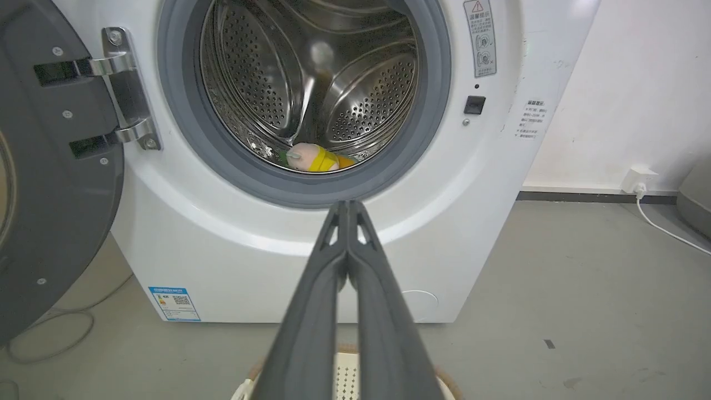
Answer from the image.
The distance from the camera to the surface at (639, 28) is 734 millimeters.
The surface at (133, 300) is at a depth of 605 millimeters.
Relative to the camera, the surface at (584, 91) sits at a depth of 830 millimeters.
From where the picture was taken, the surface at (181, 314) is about 526 millimeters away.
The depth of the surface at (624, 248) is 846 millimeters.
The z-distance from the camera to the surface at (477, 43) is 298 millimeters.
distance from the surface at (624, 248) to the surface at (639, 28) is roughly 671 millimeters
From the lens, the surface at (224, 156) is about 372 millimeters away.
